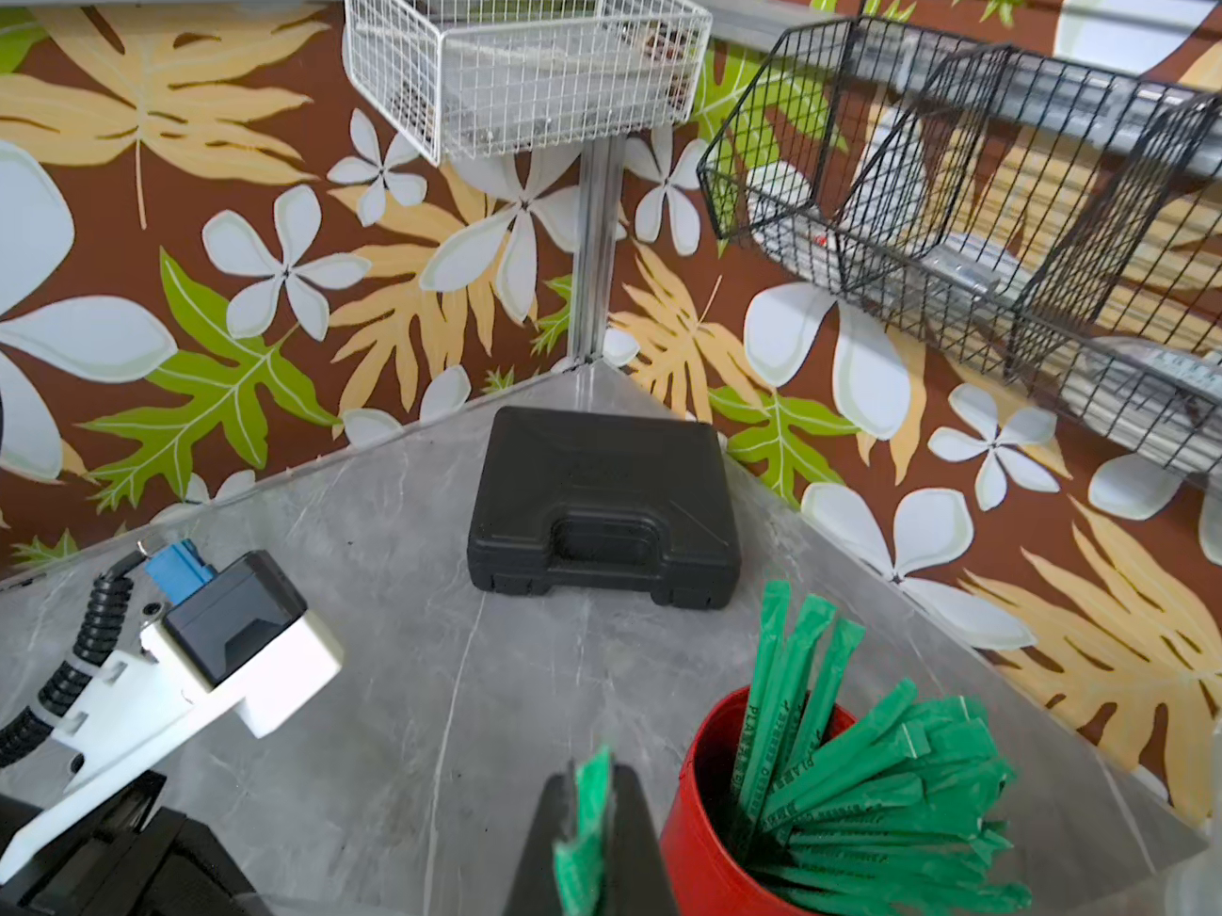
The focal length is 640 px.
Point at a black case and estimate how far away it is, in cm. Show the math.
Position in the image: (601, 507)
Edge pixels: (476, 497), (733, 517)
Apparent size = sqrt((733 - 476)**2 + (517 - 497)**2) = 258 px
Actual size ~ 22.6 cm
Depth = focal length * actual size / apparent size = 640 * 22.6 / 258 = 56.1 cm
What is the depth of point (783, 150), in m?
0.567
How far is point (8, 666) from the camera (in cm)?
48.7
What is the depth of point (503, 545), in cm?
52.5
